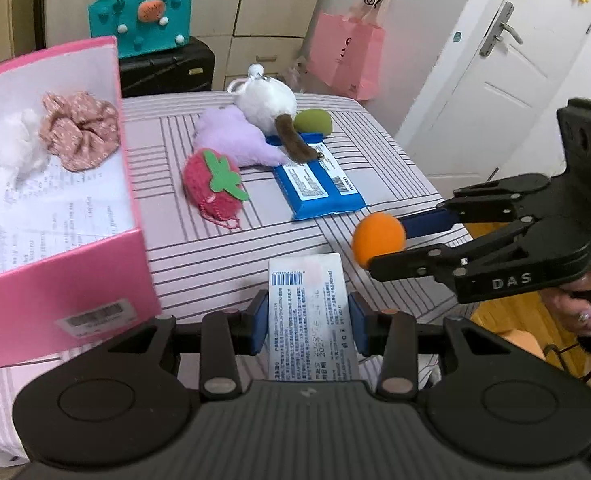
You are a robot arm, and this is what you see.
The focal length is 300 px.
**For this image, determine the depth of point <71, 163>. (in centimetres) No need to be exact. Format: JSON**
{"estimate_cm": 24}

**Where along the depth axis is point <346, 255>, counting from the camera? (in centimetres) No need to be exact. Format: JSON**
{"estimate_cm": 29}

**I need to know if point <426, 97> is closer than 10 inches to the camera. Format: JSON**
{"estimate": false}

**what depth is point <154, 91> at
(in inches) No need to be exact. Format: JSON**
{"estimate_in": 30}

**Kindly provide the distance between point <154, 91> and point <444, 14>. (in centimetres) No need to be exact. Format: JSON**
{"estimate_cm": 88}

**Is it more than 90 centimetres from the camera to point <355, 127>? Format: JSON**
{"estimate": false}

